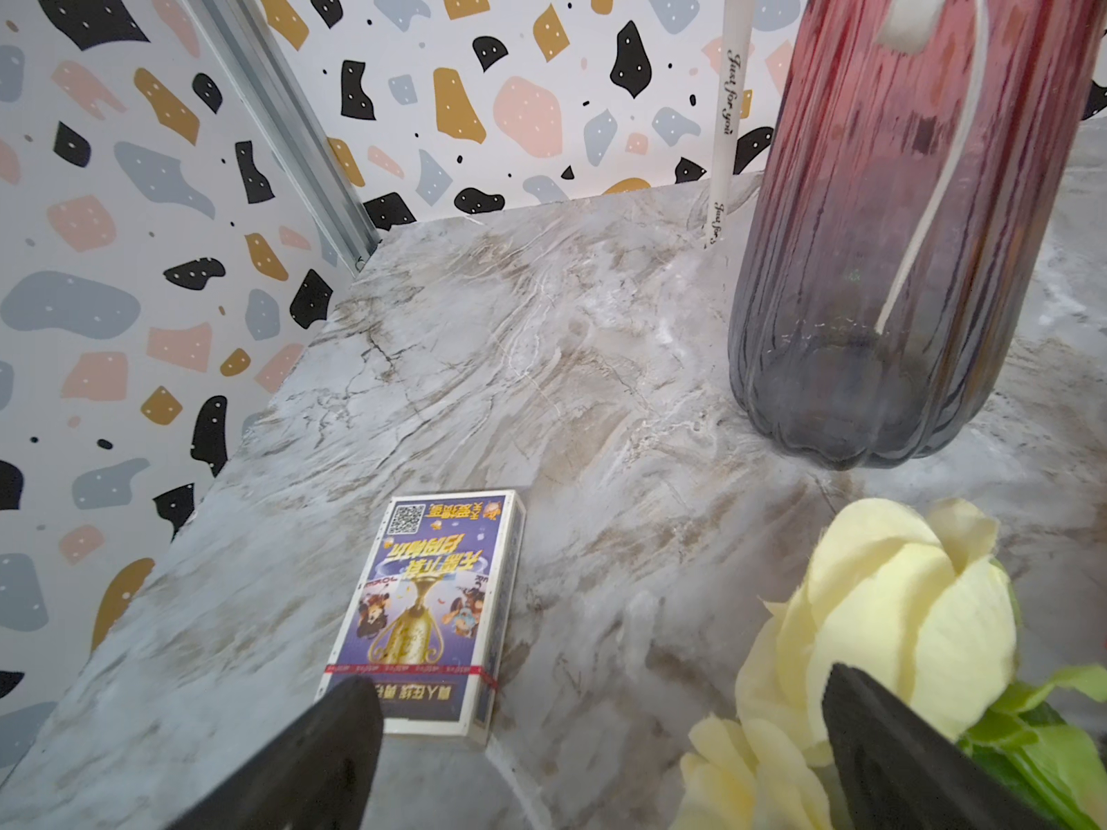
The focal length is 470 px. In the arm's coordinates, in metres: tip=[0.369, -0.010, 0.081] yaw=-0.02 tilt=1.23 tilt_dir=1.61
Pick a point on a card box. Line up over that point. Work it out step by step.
Card box: pixel (428, 611)
Going straight down, the gripper lands at: (641, 768)
Gap right in the picture ≈ -0.076 m
Gap up in the picture ≈ 0.045 m
Picture right, in the arm's axes = (cos(yaw), sin(yaw)) = (cos(-0.02), sin(-0.02)) = (1.000, -0.020)
Picture up, in the arm's axes = (-sin(yaw), cos(yaw)) = (0.020, 1.000)
Move = gap right × picture right + gap up × picture up = -0.076 × (1.000, -0.020) + 0.045 × (0.020, 1.000) = (-0.075, 0.047) m
Target = tip + move = (0.369, -0.010) + (-0.075, 0.047) = (0.294, 0.037) m
Distance to move = √((-0.075)² + 0.047²) = 0.089 m
Already lined up (within 0.02 m)? 0.089 ≥ 0.02, so no
